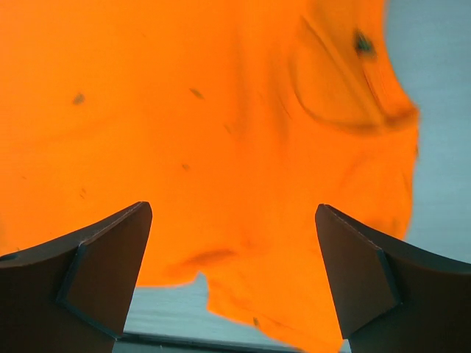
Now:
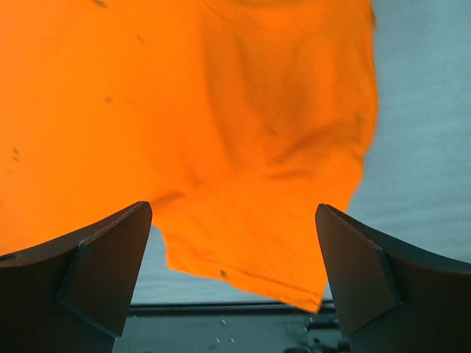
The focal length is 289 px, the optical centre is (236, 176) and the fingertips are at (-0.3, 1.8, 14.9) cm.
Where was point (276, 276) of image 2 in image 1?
[302, 328]
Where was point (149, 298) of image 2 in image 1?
[179, 332]
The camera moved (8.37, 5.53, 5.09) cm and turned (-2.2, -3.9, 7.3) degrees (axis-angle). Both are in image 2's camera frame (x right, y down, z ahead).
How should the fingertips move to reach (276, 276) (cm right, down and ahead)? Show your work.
Match in image 1: (302, 328)
Lens distortion: small
Corrected for the turn = (302, 328) rotated by (2.2, 3.9, -7.3) degrees = (340, 306)
Disparity in x = 340 - 276 = 64 px
Pixels from centre = 340 - 236 = 104 px
Depth = (focal length * move right - pixels from centre * move ahead) / disparity = (289 * 8.37 - 104 * 5.09) / 64 = (2418.93 - 529.36) / 64 = 1889.57 / 64 = 29.5 cm
Right of the camera = (x - centre x) * depth / focal length = (276 - 236) * 29.5 / 289 = 4.1 cm
Down from the camera = (y - centre y) * depth / focal length = (276 - 176) * 29.5 / 289 = 10.2 cm
Offset = (right, down, depth) - fingertips = (4.1, 10.2, 29.5) - (-0.3, 1.8, 14.9) = (4.4, 8.4, 14.6) cm
Is that point where the fingertips would close? no
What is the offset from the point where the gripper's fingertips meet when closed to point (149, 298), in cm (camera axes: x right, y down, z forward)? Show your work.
Match in image 1: (179, 332)
Lens distortion: small
Corrected for the turn = (179, 332) rotated by (2.2, 3.9, -7.3) degrees = (219, 321)
Disparity in x = 219 - 149 = 70 px
Pixels from centre = 219 - 236 = -17 px
Depth = (focal length * move right - pixels from centre * move ahead) / disparity = (289 * 8.37 - (-17) * 5.09) / 70 = (2418.93 - (-86.53)) / 70 = 2505.46 / 70 = 35.8 cm
Right of the camera: about -10.9 cm
Down from the camera: about 15.3 cm
Offset = (right, down, depth) - fingertips = (-10.9, 15.3, 35.8) - (-0.3, 1.8, 14.9) = (-10.6, 13.5, 20.9) cm
Is that point where the fingertips would close? no
